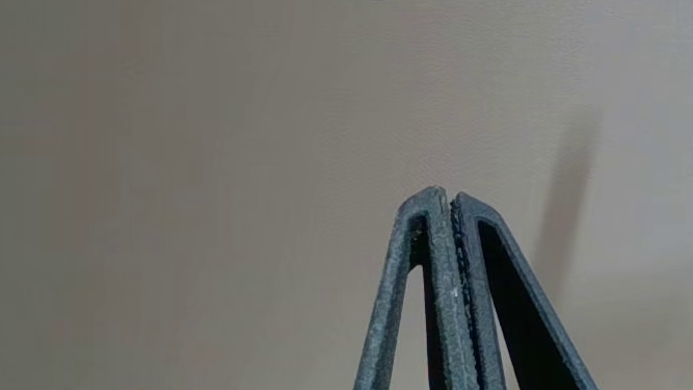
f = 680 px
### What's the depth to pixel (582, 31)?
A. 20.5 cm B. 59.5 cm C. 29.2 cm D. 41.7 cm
D

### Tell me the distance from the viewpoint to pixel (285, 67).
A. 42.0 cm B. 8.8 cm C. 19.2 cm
A

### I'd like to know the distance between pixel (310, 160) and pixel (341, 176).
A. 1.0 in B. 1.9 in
A

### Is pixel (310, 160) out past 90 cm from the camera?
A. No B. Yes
A

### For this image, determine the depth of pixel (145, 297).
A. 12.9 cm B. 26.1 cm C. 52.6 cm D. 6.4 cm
C

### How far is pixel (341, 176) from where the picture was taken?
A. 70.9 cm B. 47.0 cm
B

